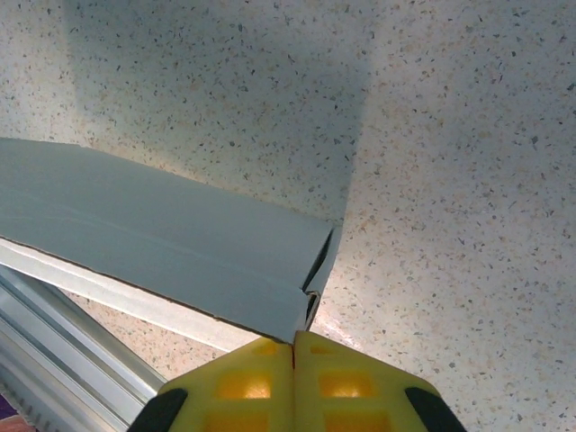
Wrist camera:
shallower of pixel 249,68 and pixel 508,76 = pixel 508,76
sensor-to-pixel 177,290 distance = 0.09 meters
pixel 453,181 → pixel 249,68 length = 0.15 meters
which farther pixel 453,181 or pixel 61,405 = pixel 61,405
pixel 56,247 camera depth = 0.10 meters
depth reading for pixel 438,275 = 0.22 meters
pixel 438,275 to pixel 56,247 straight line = 0.20 meters
